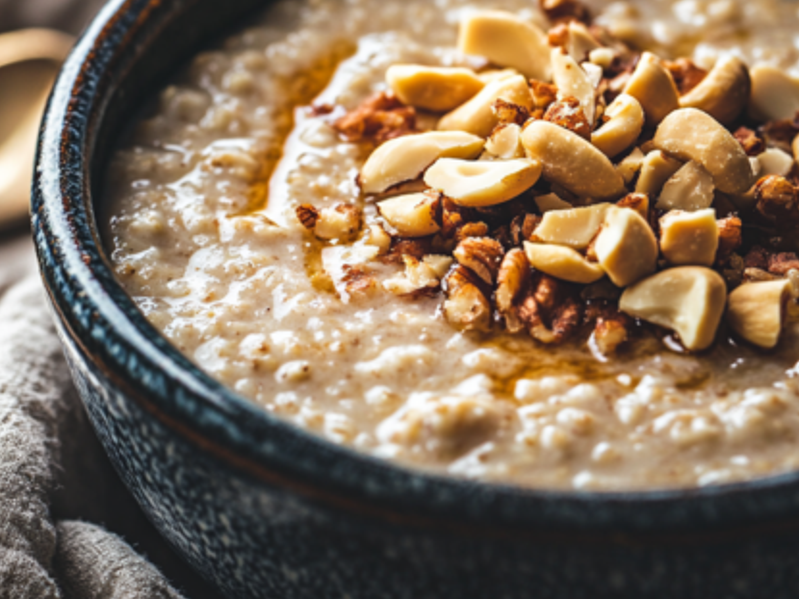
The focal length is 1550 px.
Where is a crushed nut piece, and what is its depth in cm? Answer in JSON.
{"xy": [376, 120], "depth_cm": 25.4}
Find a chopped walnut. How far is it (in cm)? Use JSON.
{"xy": [536, 301], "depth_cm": 22.4}
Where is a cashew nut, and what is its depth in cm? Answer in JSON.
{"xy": [414, 156], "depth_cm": 24.1}
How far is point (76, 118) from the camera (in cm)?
23.5
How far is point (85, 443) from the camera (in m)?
0.254
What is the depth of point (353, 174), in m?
0.249
